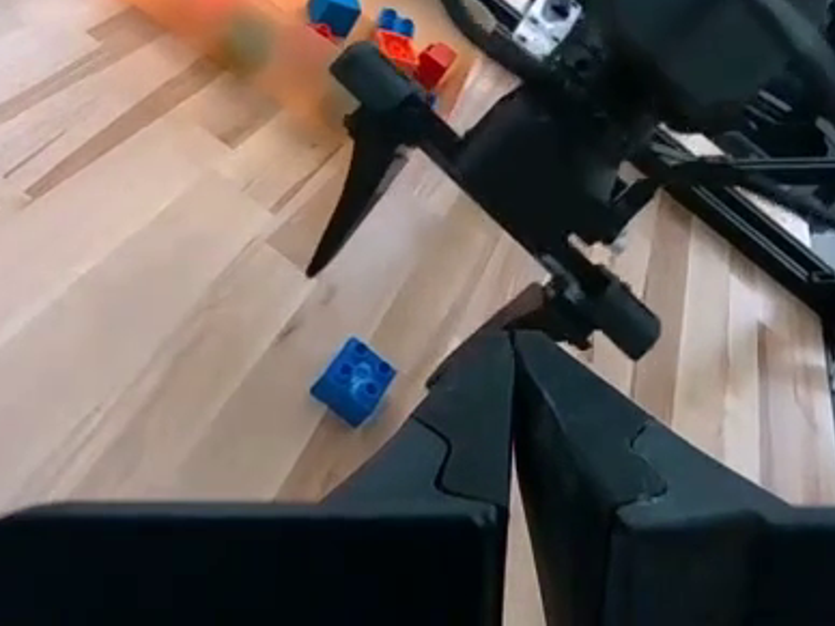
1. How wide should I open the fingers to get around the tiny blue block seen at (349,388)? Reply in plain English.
The physical width of the tiny blue block seen at (349,388) comes out to 0.032m.
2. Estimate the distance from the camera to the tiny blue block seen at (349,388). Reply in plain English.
The image puts the tiny blue block seen at (349,388) at a depth of 0.354m.
